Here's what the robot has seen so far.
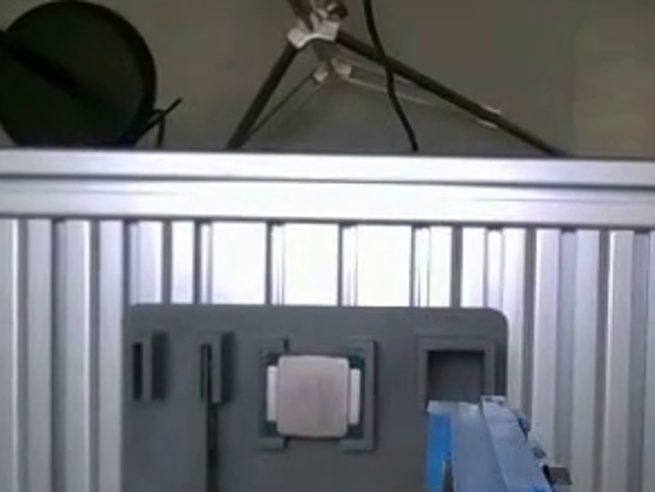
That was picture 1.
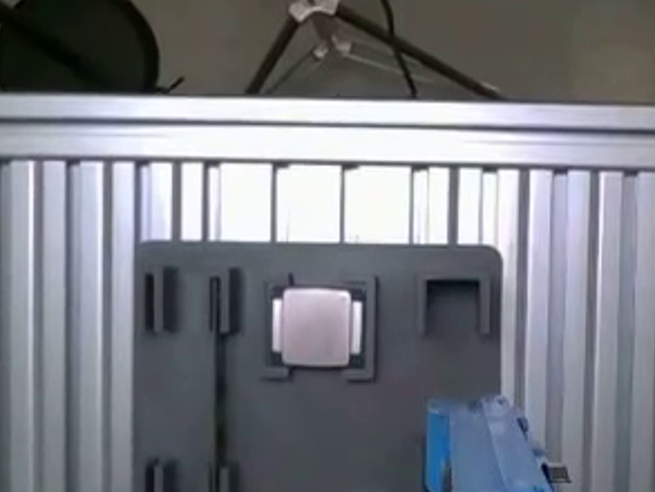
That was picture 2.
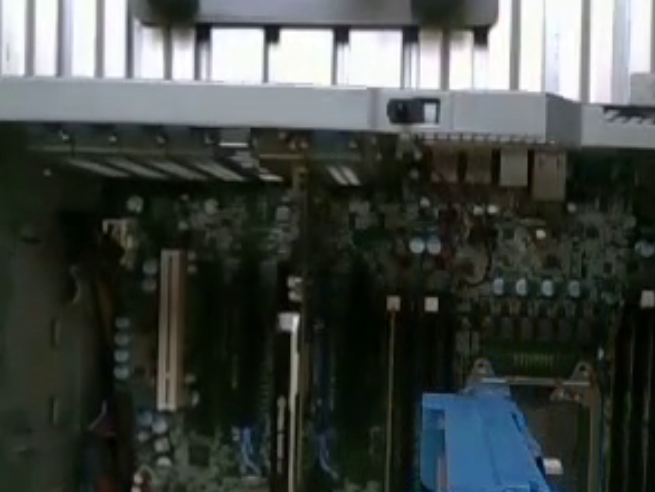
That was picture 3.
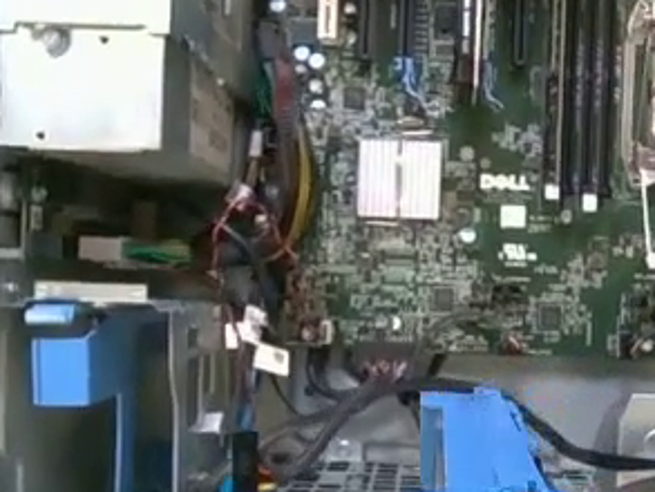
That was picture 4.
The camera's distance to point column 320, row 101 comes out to 49.2 cm.
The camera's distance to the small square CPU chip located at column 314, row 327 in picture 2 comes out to 48.4 cm.
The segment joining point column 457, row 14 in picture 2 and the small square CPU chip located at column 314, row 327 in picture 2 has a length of 93.5 cm.
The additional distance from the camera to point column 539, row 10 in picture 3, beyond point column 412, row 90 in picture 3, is 16.4 cm.
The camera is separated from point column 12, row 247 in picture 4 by 37.3 cm.
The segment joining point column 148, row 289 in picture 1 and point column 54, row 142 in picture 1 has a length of 87.8 cm.
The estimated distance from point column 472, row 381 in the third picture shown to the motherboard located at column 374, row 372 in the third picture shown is 5.4 cm.
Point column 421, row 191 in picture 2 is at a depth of 50.5 cm.
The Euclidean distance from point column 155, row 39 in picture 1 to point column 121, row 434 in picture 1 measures 95.0 cm.
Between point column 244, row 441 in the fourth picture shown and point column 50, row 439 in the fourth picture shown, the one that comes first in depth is point column 244, row 441 in the fourth picture shown.
